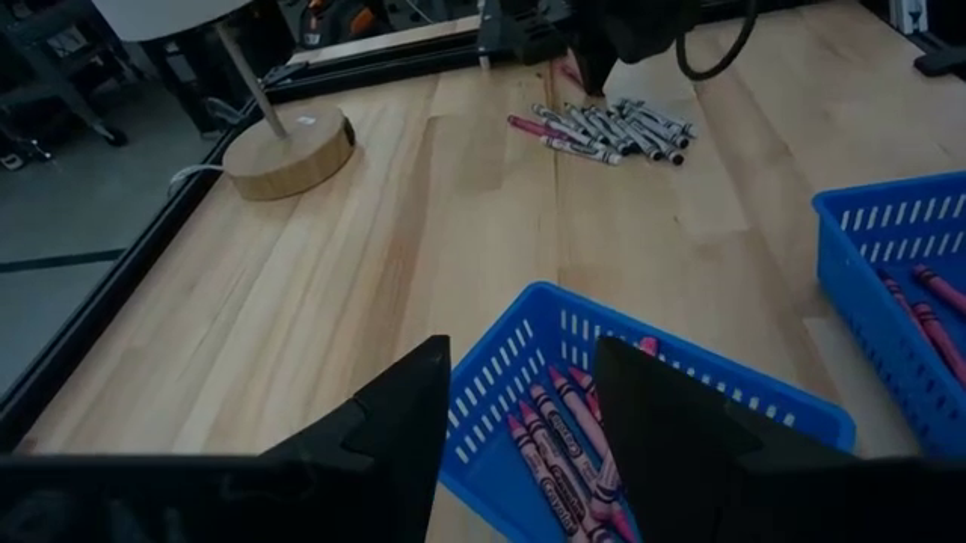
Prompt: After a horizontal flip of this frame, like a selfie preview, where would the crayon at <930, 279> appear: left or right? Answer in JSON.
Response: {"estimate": "left"}

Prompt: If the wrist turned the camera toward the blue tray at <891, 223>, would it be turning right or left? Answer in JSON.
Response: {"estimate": "right"}

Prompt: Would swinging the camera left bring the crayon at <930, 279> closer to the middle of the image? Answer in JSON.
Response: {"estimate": "no"}

